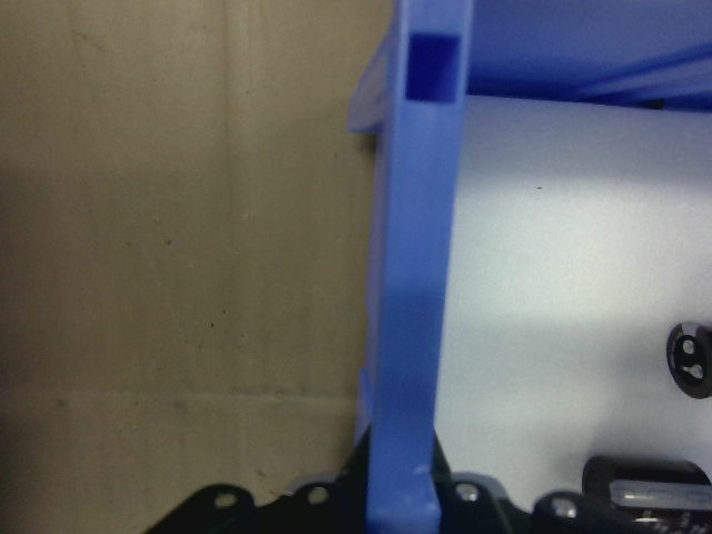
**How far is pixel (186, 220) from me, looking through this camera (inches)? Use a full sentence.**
The depth of pixel (186, 220) is 9.4in.

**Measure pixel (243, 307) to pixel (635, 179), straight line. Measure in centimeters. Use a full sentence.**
The estimated distance from pixel (635, 179) to pixel (243, 307) is 19.7cm.

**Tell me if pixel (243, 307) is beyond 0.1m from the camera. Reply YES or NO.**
YES.

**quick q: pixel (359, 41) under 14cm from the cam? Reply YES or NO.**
NO.

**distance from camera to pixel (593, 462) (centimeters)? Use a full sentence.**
The depth of pixel (593, 462) is 27.1cm.

